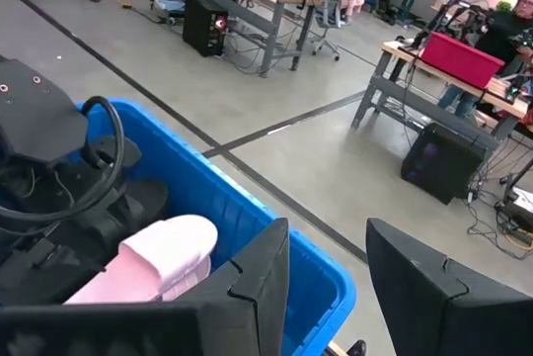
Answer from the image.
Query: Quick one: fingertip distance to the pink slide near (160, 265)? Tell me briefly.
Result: Close to 43.3 cm.
